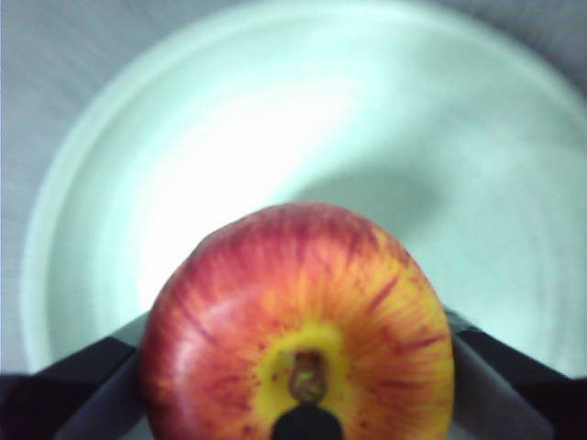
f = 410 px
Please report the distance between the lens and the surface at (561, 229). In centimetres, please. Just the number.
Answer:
13.8
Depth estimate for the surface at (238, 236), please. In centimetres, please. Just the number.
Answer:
9.3
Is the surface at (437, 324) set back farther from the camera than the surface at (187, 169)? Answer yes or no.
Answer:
no
